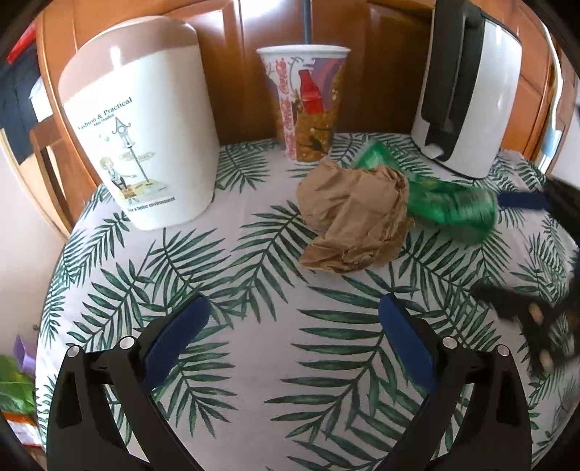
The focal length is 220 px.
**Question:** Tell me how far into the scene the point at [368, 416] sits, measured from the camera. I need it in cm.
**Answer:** 9.3

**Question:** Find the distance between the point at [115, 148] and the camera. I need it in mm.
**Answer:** 116

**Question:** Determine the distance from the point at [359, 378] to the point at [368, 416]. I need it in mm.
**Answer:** 27

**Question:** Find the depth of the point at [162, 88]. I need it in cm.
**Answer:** 10.7

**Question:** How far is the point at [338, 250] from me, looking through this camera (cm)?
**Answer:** 12.6

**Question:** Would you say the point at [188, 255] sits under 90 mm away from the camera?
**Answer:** no

